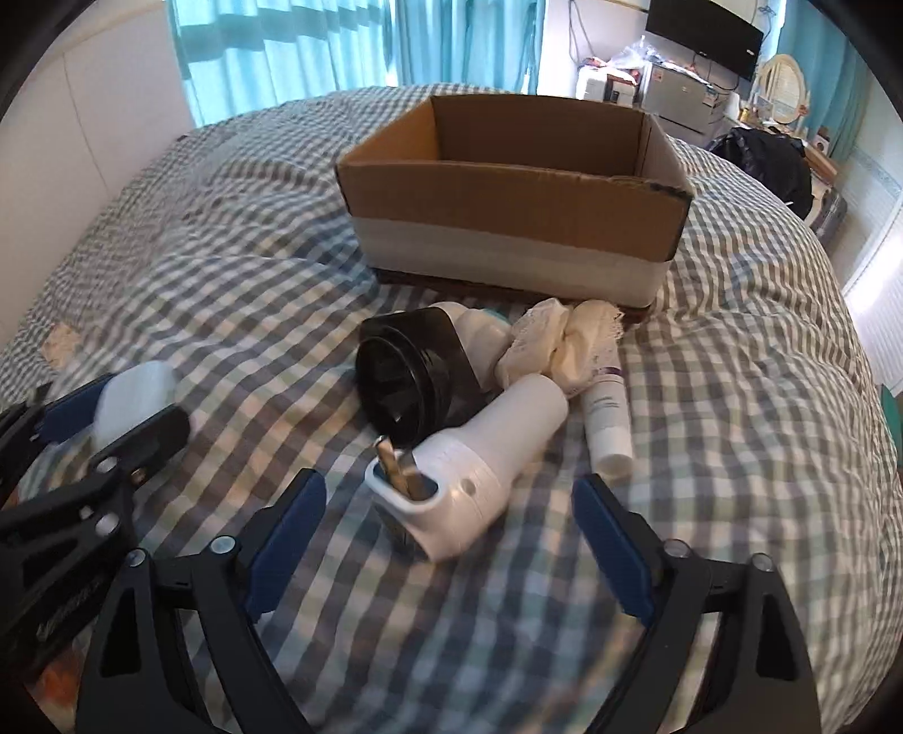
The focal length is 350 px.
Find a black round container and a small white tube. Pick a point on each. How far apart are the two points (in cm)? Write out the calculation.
Black round container: at (410, 384), depth ≈ 15.3 cm
Small white tube: at (607, 424), depth ≈ 14.5 cm
Offset across the image ≈ 9.0 cm
Depth offset = 15.3 − 14.5 = 0.8 cm
Distance = √(offset across the image² + depth offset²) = √(9.0² + 0.8²) = 9.0 cm
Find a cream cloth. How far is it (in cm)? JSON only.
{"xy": [565, 339], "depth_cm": 17.3}
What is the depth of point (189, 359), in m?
0.15
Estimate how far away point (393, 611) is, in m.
0.11
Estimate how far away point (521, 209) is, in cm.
17.5
